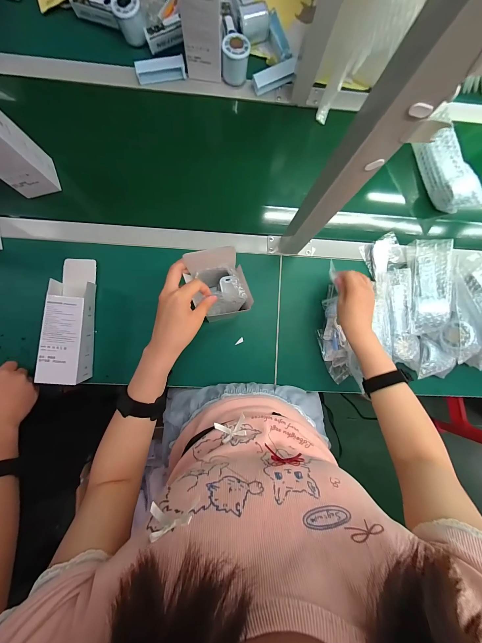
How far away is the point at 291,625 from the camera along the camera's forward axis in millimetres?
146

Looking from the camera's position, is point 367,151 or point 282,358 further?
point 282,358

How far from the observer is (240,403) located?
41.8 cm

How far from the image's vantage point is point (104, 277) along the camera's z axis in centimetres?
54.8

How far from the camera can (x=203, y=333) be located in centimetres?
54.8

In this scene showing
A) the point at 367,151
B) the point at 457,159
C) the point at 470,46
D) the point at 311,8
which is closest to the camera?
the point at 470,46

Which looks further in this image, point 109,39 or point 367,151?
point 109,39

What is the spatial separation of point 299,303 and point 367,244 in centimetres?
20.1

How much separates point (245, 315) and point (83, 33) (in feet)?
2.38

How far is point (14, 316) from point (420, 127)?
716mm

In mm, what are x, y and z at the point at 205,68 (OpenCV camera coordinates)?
(-74, -535, 547)

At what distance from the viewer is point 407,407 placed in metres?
0.37

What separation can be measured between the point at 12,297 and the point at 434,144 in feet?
3.09

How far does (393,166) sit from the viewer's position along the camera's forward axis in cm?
65.0

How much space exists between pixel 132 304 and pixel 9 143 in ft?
1.06

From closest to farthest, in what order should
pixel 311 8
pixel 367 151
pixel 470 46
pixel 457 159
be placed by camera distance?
pixel 470 46, pixel 367 151, pixel 311 8, pixel 457 159

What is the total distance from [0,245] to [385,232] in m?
0.82

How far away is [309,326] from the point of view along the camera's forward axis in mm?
575

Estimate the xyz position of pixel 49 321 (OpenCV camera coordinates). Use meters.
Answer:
(-0.353, 0.000, 0.476)

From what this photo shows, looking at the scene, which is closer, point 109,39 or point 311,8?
point 311,8

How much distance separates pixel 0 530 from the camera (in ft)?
1.08

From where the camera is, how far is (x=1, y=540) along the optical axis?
325 mm

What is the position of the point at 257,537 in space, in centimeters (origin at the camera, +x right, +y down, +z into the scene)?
(1.3, 16.9, 20.1)
